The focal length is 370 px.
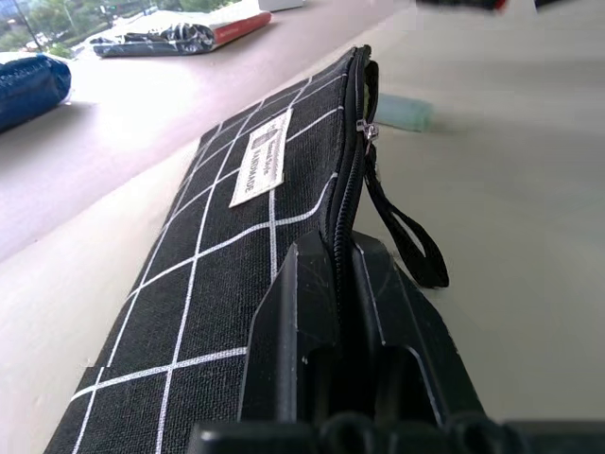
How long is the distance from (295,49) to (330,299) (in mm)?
443

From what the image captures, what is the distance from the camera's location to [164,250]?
0.17 meters

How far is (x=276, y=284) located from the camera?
0.07 metres

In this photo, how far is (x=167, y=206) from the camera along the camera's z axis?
23.2 cm

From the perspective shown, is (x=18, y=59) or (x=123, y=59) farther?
(x=123, y=59)

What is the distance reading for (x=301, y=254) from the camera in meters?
0.08

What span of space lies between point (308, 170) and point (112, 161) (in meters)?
0.23

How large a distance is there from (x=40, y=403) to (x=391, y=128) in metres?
0.25

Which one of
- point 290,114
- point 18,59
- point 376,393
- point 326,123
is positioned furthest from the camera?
point 18,59

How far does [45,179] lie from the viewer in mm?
283

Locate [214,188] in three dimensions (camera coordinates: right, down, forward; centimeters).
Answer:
(-4.2, -1.9, 18.3)

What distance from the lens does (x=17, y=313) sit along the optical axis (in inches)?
7.08

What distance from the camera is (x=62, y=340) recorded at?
0.528 feet

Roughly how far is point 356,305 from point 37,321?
173mm

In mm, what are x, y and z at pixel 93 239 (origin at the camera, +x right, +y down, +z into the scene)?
(-121, 7, 216)

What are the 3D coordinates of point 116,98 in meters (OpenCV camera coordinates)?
(-0.201, -0.141, 0.404)

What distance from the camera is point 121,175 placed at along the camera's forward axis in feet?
0.90

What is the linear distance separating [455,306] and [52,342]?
6.77 inches

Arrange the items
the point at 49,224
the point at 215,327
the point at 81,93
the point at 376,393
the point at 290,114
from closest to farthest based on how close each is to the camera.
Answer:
the point at 376,393 < the point at 215,327 < the point at 290,114 < the point at 49,224 < the point at 81,93

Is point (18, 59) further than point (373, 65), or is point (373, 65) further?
point (18, 59)

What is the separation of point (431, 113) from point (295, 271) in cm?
24.1

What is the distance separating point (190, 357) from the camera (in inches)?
4.31

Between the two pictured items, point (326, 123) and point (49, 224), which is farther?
point (49, 224)
